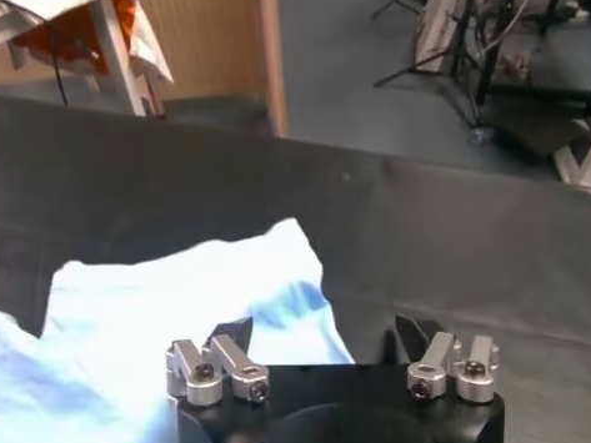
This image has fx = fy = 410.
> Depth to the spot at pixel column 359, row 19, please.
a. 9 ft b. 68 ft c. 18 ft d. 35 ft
a. 9 ft
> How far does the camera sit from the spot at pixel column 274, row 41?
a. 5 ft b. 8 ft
a. 5 ft
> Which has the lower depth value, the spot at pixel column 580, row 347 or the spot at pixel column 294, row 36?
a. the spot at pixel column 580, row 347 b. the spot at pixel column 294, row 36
a. the spot at pixel column 580, row 347
